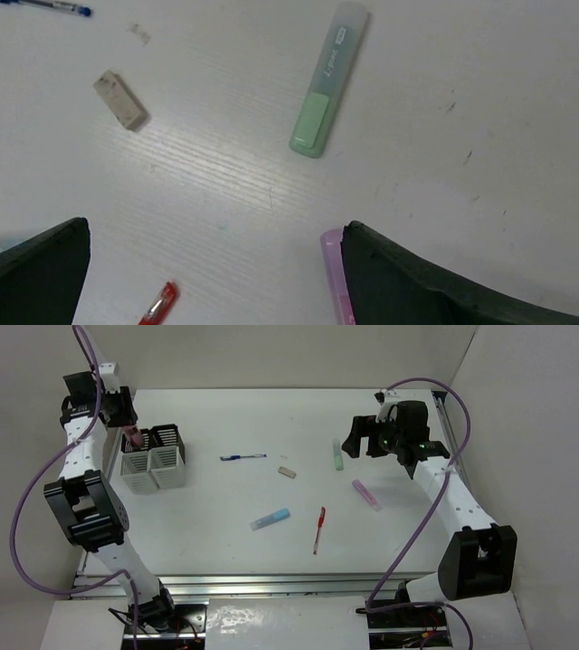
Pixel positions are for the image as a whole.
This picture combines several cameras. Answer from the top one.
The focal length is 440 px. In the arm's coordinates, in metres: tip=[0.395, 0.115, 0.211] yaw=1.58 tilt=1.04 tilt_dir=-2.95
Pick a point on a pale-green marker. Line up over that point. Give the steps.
Pale-green marker: at (329, 78)
Spot straight below the gripper: (300, 233)
Error right in the image ≈ 0.026 m
Error up in the image ≈ 0.112 m
Image right, in the arm's axes = (cos(yaw), sin(yaw)) = (cos(1.58), sin(1.58)) = (-0.009, 1.000)
Image up, in the arm's axes = (-sin(yaw), cos(yaw)) = (-1.000, -0.009)
Move = error right · image right + error up · image up = 0.026 · (-0.009, 1.000) + 0.112 · (-1.000, -0.009) = (-0.112, 0.025) m
New position = tip + move = (0.395, 0.115) + (-0.112, 0.025) = (0.283, 0.140) m
Distance to move = √((-0.112)² + 0.025²) = 0.115 m
Already lined up (within 0.02 m)? 0.115 ≥ 0.02, so no
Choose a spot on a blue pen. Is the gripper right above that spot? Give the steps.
Blue pen: at (29, 0)
Spot straight below the gripper: (300, 233)
Error right in the image ≈ -0.257 m
Error up in the image ≈ 0.223 m
Image right, in the arm's axes = (cos(yaw), sin(yaw)) = (cos(1.58), sin(1.58)) = (-0.009, 1.000)
Image up, in the arm's axes = (-sin(yaw), cos(yaw)) = (-1.000, -0.009)
Move = error right · image right + error up · image up = -0.257 · (-0.009, 1.000) + 0.223 · (-1.000, -0.009) = (-0.221, -0.259) m
New position = tip + move = (0.395, 0.115) + (-0.221, -0.259) = (0.174, -0.144) m
Distance to move = √((-0.221)² + (-0.259)²) = 0.340 m
Lined up (within 0.02 m)? 0.340 ≥ 0.02, so no
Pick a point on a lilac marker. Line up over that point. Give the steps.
Lilac marker: at (344, 324)
Spot straight below the gripper: (300, 233)
Error right in the image ≈ 0.031 m
Error up in the image ≈ -0.063 m
Image right, in the arm's axes = (cos(yaw), sin(yaw)) = (cos(1.58), sin(1.58)) = (-0.009, 1.000)
Image up, in the arm's axes = (-sin(yaw), cos(yaw)) = (-1.000, -0.009)
Move = error right · image right + error up · image up = 0.031 · (-0.009, 1.000) + (-0.063) · (-1.000, -0.009) = (0.063, 0.032) m
New position = tip + move = (0.395, 0.115) + (0.063, 0.032) = (0.458, 0.147) m
Distance to move = √(0.063² + 0.032²) = 0.071 m
Already lined up (within 0.02 m)? 0.071 ≥ 0.02, so no
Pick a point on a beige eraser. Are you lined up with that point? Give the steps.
Beige eraser: at (120, 99)
Spot straight below the gripper: (300, 233)
Error right in the image ≈ -0.149 m
Error up in the image ≈ 0.112 m
Image right, in the arm's axes = (cos(yaw), sin(yaw)) = (cos(1.58), sin(1.58)) = (-0.009, 1.000)
Image up, in the arm's axes = (-sin(yaw), cos(yaw)) = (-1.000, -0.009)
Move = error right · image right + error up · image up = -0.149 · (-0.009, 1.000) + 0.112 · (-1.000, -0.009) = (-0.111, -0.150) m
New position = tip + move = (0.395, 0.115) + (-0.111, -0.150) = (0.284, -0.035) m
Distance to move = √((-0.111)² + (-0.150)²) = 0.187 m
Lined up (within 0.02 m)? 0.187 ≥ 0.02, so no
